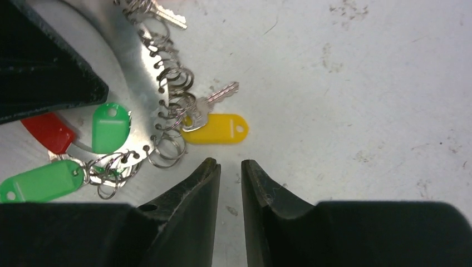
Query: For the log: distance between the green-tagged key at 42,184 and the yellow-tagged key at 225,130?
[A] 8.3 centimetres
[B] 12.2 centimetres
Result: [B]
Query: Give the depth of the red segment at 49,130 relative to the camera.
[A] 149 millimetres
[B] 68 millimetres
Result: [A]
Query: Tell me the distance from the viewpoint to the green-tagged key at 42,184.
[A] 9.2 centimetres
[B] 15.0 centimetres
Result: [B]
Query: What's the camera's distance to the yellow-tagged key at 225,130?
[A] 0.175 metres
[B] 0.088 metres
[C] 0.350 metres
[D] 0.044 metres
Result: [A]
